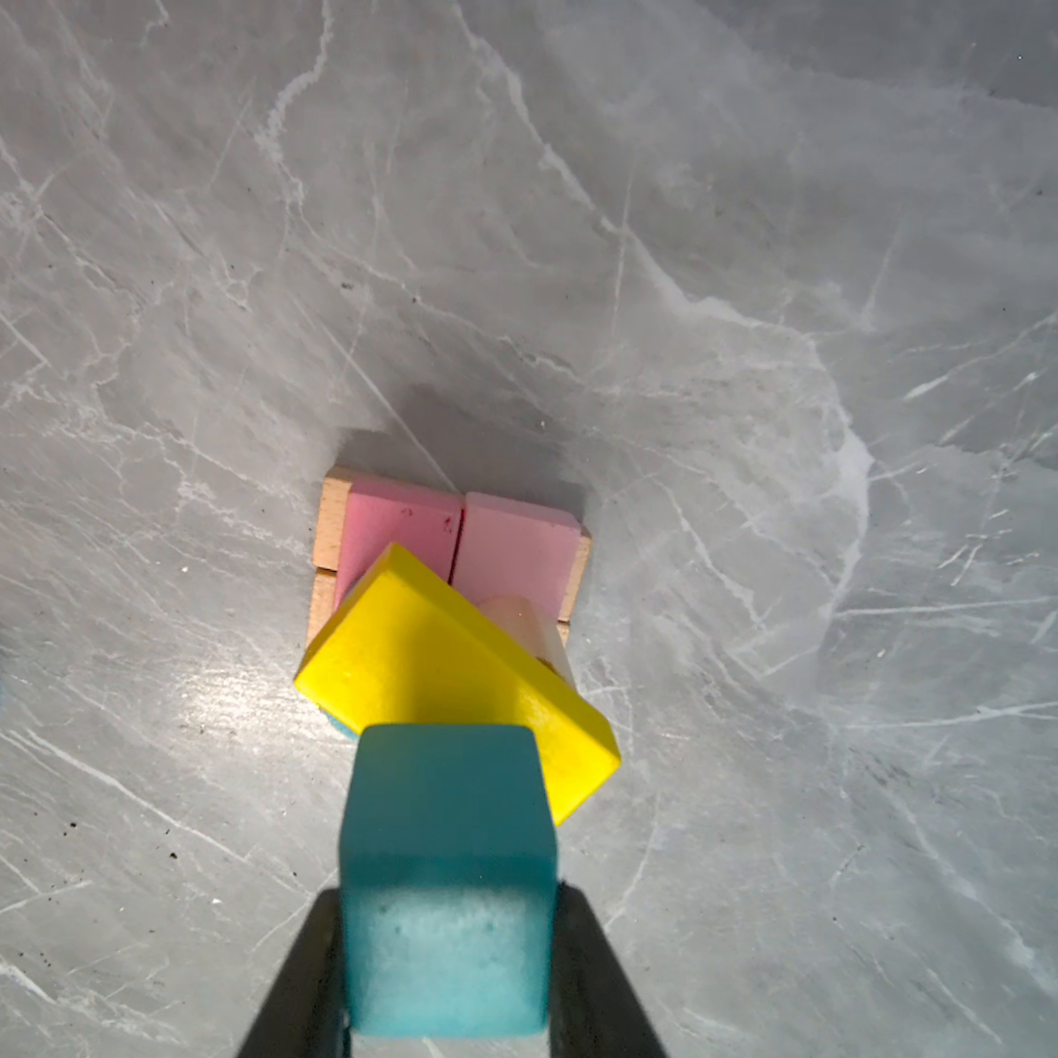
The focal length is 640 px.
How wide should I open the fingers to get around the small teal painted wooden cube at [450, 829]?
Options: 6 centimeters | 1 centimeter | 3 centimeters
3 centimeters
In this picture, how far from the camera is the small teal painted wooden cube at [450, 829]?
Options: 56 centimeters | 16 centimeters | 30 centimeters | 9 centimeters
9 centimeters
